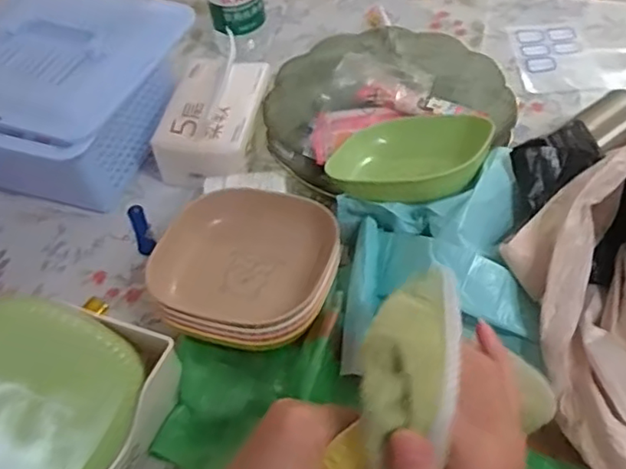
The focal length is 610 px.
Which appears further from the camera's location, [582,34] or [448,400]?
[582,34]

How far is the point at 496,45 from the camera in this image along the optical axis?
0.72 metres

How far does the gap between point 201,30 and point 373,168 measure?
350 mm

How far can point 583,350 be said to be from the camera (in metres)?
0.43

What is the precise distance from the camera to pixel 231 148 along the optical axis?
0.58 m

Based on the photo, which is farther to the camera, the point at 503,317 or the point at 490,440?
the point at 503,317

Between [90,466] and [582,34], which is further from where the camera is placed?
[582,34]

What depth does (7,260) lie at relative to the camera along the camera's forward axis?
602 mm

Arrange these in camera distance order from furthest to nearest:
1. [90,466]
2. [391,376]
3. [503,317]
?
[503,317], [90,466], [391,376]

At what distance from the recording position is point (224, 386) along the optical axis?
0.48 meters

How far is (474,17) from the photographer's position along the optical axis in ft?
2.47

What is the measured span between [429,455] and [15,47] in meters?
0.55

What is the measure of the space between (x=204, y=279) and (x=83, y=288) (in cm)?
13.0

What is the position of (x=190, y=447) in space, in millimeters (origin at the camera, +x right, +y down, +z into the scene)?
(-91, 161, 460)

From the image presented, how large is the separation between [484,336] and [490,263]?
13.0 cm

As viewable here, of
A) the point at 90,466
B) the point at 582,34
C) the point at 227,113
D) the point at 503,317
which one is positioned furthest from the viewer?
the point at 582,34

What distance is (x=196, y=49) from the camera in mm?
774

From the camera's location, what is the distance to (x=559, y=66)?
2.247ft

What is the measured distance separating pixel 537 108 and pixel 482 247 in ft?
0.83

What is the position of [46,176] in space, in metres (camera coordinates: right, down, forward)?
(-0.320, -0.069, 0.763)

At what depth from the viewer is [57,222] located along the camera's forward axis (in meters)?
0.62

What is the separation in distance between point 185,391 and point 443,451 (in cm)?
25.5

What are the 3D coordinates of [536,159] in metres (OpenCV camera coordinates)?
(0.182, -0.061, 0.486)
